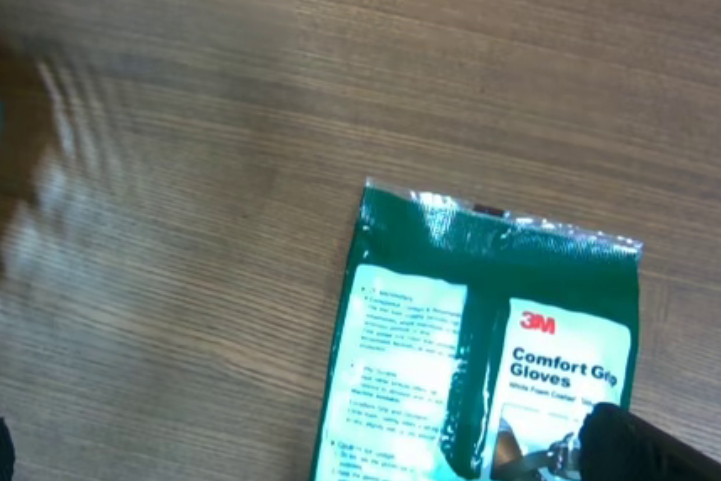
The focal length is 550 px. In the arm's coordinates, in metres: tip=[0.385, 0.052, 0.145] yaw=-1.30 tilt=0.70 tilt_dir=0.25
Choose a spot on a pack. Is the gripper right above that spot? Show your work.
Pack: pixel (481, 396)
Where the gripper would land: (288, 404)
Error right in the picture ≈ 0.084 m
Error up in the picture ≈ 0.005 m
Picture right, in the arm's axes = (cos(yaw), sin(yaw)) = (cos(-1.30), sin(-1.30)) = (0.267, -0.964)
Picture up, in the arm's axes = (-sin(yaw), cos(yaw)) = (0.964, 0.267)
Move = error right * picture right + error up * picture up = 0.084 * (0.267, -0.964) + 0.005 * (0.964, 0.267) = (0.027, -0.080) m
Goal = tip + move = (0.385, 0.052) + (0.027, -0.080) = (0.412, -0.028) m
Length of the move = sqrt(0.027^2 + (-0.080)^2) = 0.084 m
Lined up (within 0.02 m)? 0.084 >= 0.02, so no
